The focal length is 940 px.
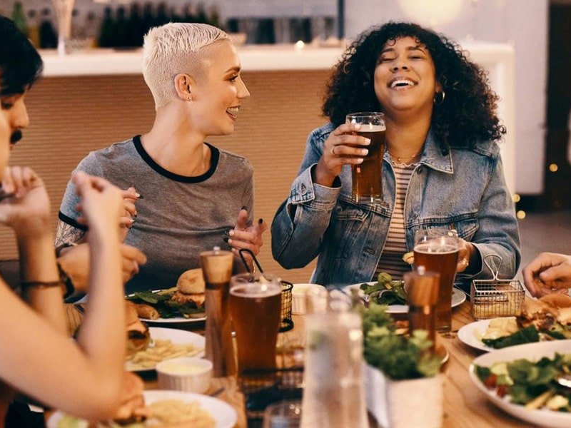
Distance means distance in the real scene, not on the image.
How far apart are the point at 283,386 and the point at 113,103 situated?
8.45 ft

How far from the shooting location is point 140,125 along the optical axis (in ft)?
12.9

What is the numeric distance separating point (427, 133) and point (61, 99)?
1.74 m

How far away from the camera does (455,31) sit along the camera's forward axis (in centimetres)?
676

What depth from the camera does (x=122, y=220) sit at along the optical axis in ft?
7.55

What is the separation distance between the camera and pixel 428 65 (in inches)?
107

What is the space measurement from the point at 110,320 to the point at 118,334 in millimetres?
24

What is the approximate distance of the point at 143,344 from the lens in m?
1.81

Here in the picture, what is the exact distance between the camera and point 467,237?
2.65 m

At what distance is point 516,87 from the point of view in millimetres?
6684

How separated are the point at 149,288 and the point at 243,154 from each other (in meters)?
1.44

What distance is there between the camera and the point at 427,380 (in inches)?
55.0

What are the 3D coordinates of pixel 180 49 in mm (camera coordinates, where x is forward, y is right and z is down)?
(2703, -300, -472)

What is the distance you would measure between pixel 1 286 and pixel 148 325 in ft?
2.30

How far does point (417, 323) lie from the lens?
5.14ft

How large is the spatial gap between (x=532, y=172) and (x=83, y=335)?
584 centimetres

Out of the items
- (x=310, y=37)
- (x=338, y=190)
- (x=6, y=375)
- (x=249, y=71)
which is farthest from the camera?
(x=310, y=37)

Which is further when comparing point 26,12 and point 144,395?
point 26,12

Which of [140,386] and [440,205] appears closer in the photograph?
[140,386]

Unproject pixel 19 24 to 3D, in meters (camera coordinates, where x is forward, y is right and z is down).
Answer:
(5.02, -1.41, -1.01)

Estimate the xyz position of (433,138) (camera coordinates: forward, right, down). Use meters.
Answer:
(2.75, 0.44, -0.22)

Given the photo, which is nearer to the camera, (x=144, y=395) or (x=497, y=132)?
(x=144, y=395)

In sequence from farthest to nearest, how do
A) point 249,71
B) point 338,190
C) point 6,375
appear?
point 249,71 → point 338,190 → point 6,375
